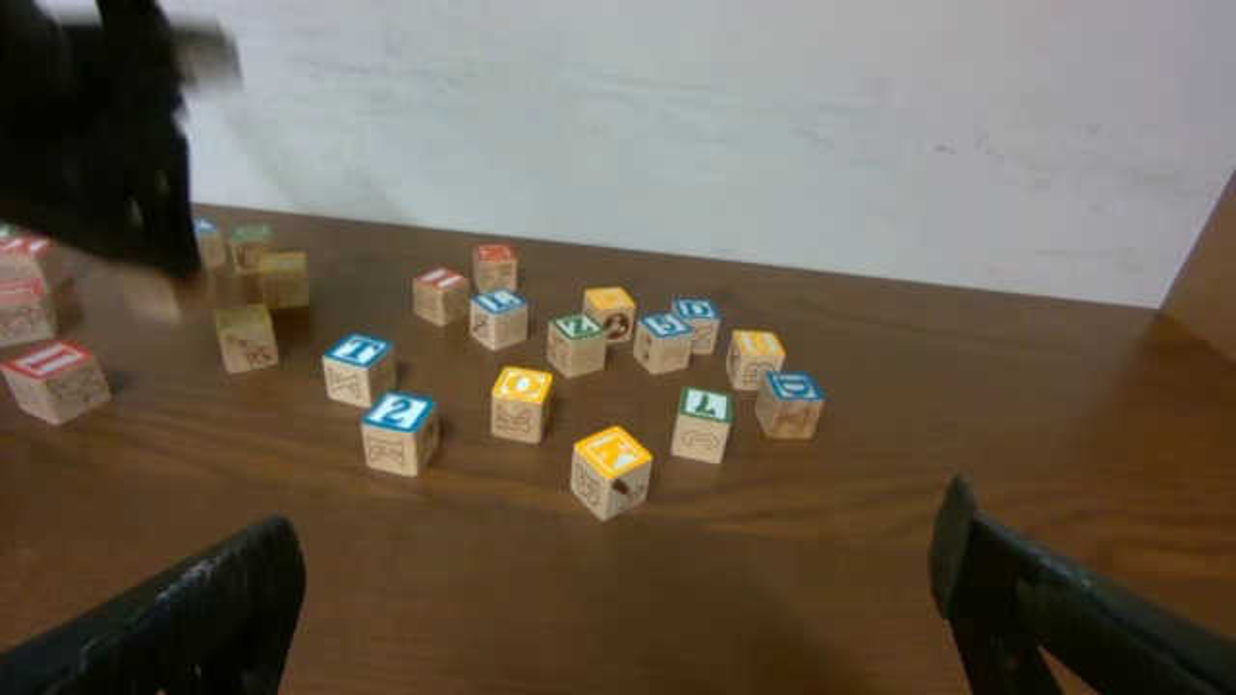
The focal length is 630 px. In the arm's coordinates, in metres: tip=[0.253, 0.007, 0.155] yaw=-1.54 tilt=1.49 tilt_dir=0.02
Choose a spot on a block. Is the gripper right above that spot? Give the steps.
Block: pixel (611, 462)
Going straight down, the gripper lands: below the picture
Offset right in the picture ≈ 0.008 m
Offset up in the picture ≈ 0.176 m
Picture right, in the arm's axes = (cos(yaw), sin(yaw)) = (cos(-1.54), sin(-1.54)) = (0.031, -1.000)
Picture up, in the arm's axes = (-sin(yaw), cos(yaw)) = (1.000, 0.031)
Move = offset right × picture right + offset up × picture up = 0.008 × (0.031, -1.000) + 0.176 × (1.000, 0.031) = (0.176, -0.003) m
Target = tip + move = (0.253, 0.007) + (0.176, -0.003) = (0.429, 0.004) m
Length of the move = √(0.176² + (-0.003)²) = 0.176 m
Lined up (within 0.02 m)? 0.176 ≥ 0.02, so no
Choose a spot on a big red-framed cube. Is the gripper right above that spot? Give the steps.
Big red-framed cube: pixel (439, 288)
Going straight down, the gripper lands: below the picture
Offset right in the picture ≈ -0.117 m
Offset up in the picture ≈ 0.343 m
Picture right, in the arm's axes = (cos(yaw), sin(yaw)) = (cos(-1.54), sin(-1.54)) = (0.031, -1.000)
Picture up, in the arm's axes = (-sin(yaw), cos(yaw)) = (1.000, 0.031)
Move = offset right × picture right + offset up × picture up = -0.117 × (0.031, -1.000) + 0.343 × (1.000, 0.031) = (0.339, 0.128) m
Target = tip + move = (0.253, 0.007) + (0.339, 0.128) = (0.592, 0.135) m
Length of the move = √(0.339² + 0.128²) = 0.362 m
Lined up (within 0.02 m)? 0.362 ≥ 0.02, so no
